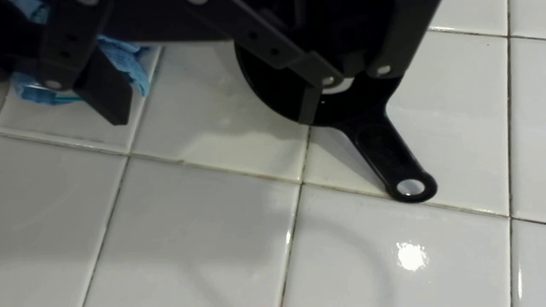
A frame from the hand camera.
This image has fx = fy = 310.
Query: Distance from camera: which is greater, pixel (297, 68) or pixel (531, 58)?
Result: pixel (531, 58)
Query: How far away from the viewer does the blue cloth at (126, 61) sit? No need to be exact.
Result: 18 cm
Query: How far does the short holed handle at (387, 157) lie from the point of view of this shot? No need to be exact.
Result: 17 cm
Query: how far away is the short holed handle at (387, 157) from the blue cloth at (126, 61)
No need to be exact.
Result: 16 cm
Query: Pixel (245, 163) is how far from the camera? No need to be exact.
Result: 19 cm
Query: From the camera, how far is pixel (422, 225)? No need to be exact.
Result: 17 cm
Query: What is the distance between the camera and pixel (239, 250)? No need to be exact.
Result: 17 cm
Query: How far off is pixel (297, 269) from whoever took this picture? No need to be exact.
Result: 17 cm
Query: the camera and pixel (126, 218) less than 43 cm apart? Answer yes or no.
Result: yes
